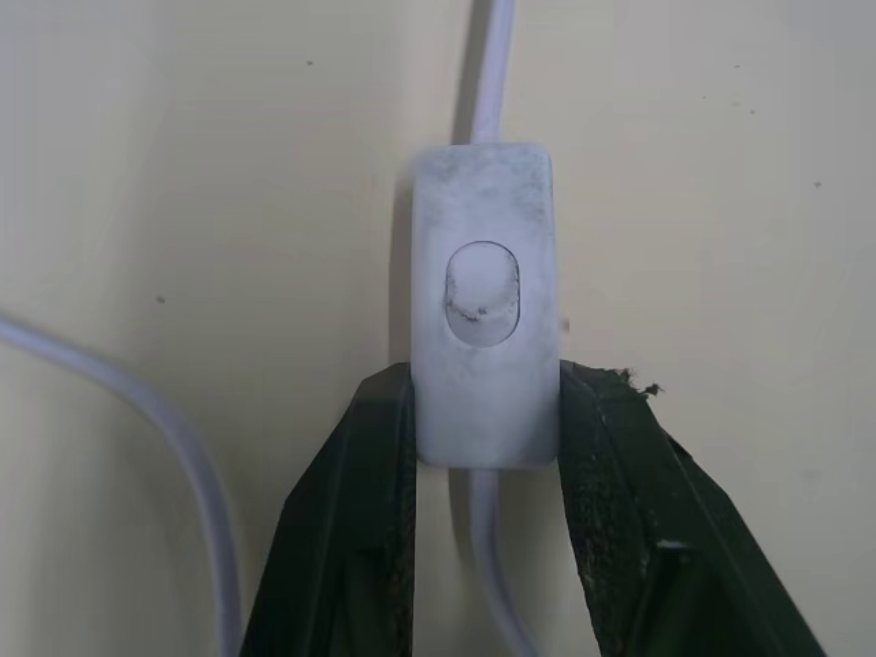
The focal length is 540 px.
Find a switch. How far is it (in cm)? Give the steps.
Location: (485, 342)
Edge pixels: (482, 241), (482, 346)
Size in the image = 346 - 241 = 105 px
Physical size ≈ 1.7 cm
Distance from the camera = focal length × physical size / size in the image = 540 × 1.7 / 105 = 8.7 cm
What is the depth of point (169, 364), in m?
0.101
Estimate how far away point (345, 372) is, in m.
0.104
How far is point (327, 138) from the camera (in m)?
0.111
